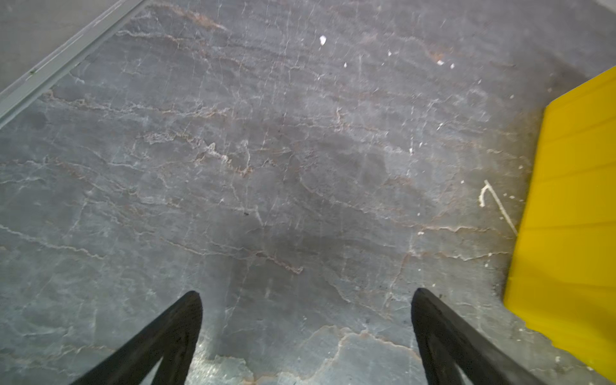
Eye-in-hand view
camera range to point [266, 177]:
17.3 centimeters.
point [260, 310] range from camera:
14.7 centimeters.
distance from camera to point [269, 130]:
18.4 centimeters.
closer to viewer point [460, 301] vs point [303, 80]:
Point [460, 301].
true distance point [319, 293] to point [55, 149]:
21.4 centimeters.
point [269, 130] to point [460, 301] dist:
19.8 centimeters.
